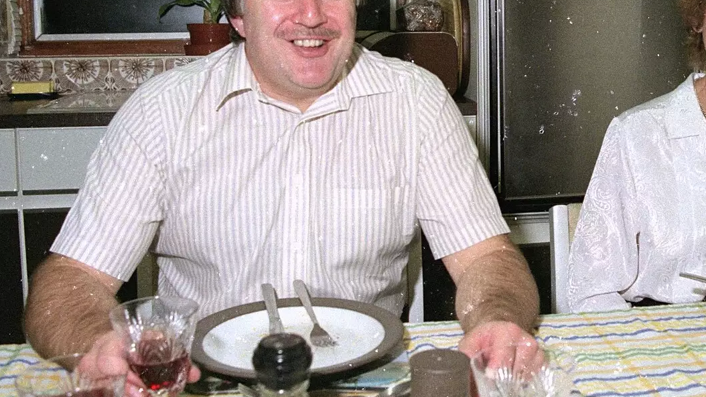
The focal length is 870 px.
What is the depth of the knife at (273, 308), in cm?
114.3
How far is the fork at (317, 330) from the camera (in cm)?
110.9
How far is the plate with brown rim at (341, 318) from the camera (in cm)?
111.4
